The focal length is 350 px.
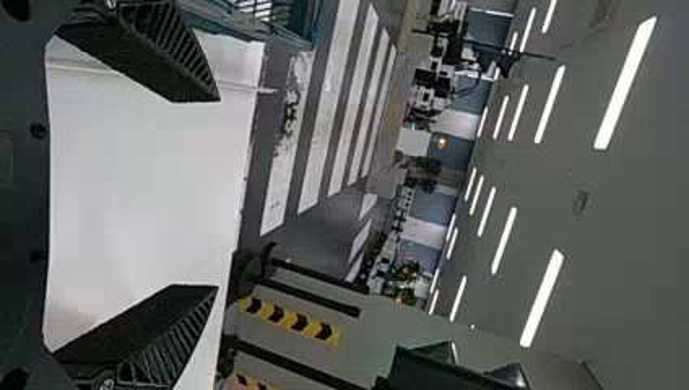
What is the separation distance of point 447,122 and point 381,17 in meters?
9.85

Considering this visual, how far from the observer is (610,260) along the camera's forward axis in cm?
288.7

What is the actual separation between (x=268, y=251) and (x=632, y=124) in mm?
3393

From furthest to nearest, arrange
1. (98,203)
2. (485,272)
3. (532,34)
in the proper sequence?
(532,34), (485,272), (98,203)

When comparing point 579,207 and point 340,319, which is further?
point 579,207

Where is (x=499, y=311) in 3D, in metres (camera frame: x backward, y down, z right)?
(-5.382, 1.812, 2.379)

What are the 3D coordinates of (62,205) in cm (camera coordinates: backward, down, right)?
(-35.8, 1.3, -28.9)

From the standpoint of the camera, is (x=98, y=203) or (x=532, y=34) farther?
(x=532, y=34)

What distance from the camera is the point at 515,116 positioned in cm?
803.6

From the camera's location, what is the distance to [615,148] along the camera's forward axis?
3312 mm

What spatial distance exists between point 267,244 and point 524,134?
607.3cm

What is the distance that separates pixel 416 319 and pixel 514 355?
2.589ft

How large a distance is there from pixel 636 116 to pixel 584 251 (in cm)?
130.1

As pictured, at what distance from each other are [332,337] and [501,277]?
4.22m

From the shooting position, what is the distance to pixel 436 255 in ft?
46.98

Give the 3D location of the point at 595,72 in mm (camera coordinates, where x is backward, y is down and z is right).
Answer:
(-4295, -1493, 3087)

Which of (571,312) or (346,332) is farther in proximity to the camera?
(571,312)

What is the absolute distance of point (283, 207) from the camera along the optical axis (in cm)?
301.0

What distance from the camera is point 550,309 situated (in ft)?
12.13

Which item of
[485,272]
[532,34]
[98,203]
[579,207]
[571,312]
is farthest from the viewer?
[532,34]

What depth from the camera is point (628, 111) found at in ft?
10.69

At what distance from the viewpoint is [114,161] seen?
404mm

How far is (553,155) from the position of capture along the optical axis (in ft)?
16.33
